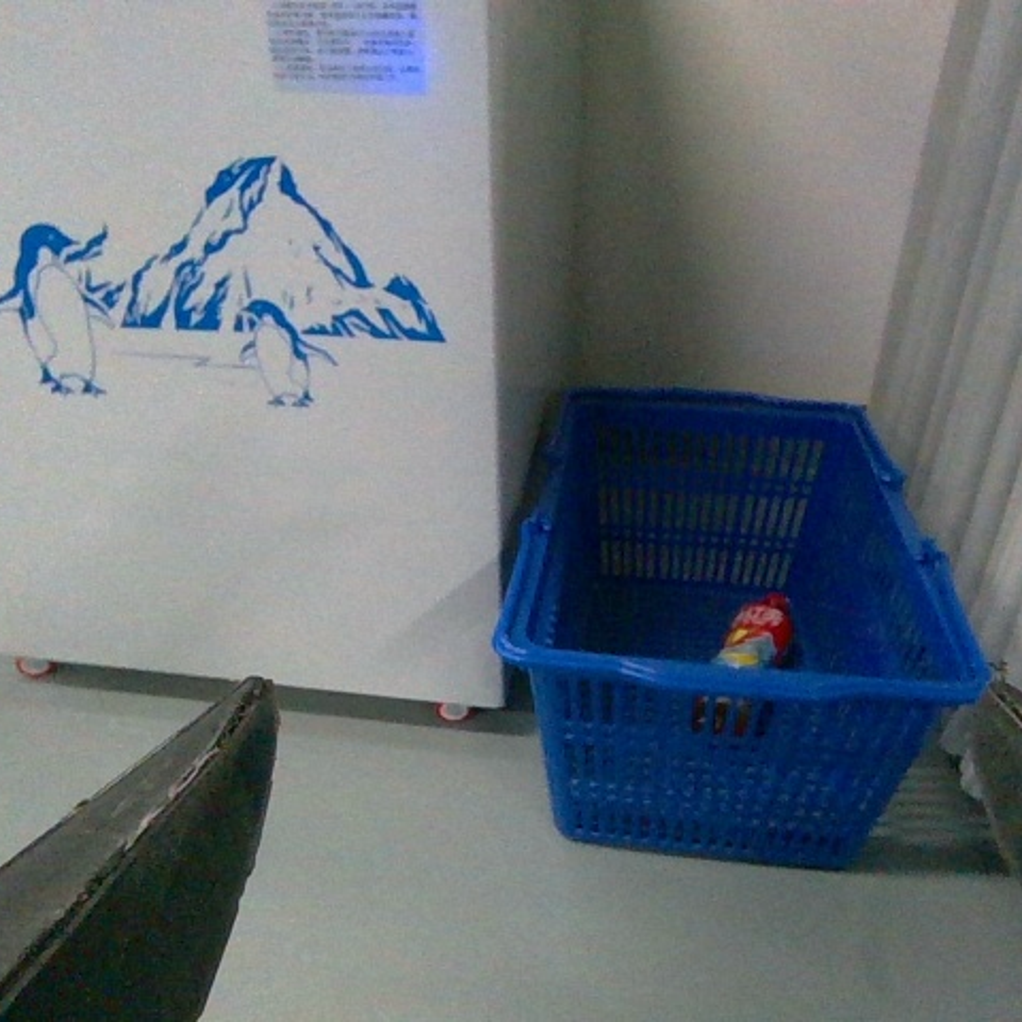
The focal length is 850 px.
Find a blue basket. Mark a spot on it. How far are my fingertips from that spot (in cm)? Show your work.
Where the fingertips would meet: pixel (614, 711), depth ~ 10.0 cm
Blue basket: pixel (720, 776), depth ~ 68.2 cm
Forward = object depth - fingertip depth = 68.2 - 10.0 = 58.2 cm
Right of the fingertips ~ 13.1 cm
Down from the fingertips ~ 18.3 cm
Total distance = sqrt(forward**2 + right**2 + down**2) = sqrt(58.2**2 + 13.1**2 + 18.3**2) = 62.4 cm
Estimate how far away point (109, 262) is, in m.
0.61
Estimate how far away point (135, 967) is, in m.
0.07
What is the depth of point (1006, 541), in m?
0.74
